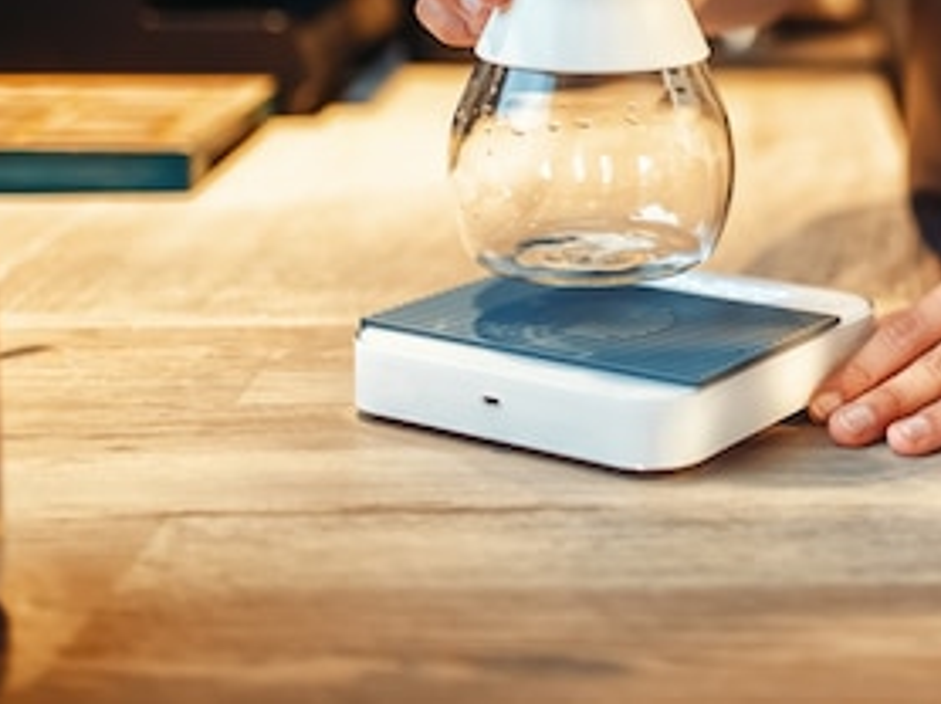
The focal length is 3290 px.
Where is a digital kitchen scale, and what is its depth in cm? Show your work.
Pixel: (607, 367)
Edge pixels: (357, 374), (864, 333)
Span in the image = sqrt((864 - 357)^2 + (374 - 333)^2) = 509 px
True span: about 19.0 cm
Depth = focal length * true span / span in the image = 3290 * 19.0 / 509 = 122.8 cm
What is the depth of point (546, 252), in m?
1.257
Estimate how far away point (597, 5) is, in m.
1.209
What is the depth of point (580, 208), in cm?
124.0
